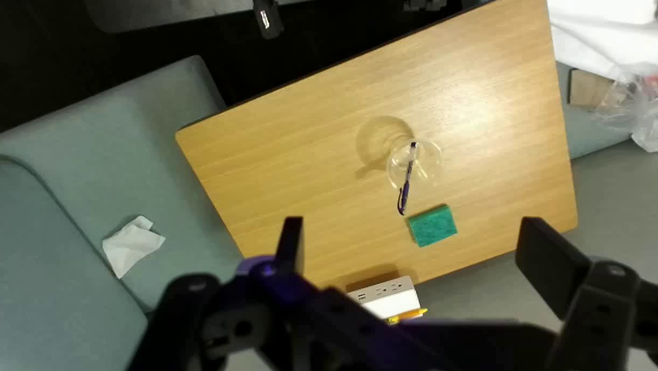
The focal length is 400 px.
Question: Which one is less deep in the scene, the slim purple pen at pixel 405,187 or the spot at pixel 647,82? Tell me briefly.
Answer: the slim purple pen at pixel 405,187

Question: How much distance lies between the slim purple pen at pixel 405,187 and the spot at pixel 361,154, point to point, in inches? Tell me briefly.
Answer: That's roughly 4.0 inches.

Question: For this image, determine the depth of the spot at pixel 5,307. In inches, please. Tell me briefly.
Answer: Close to 29.7 inches.

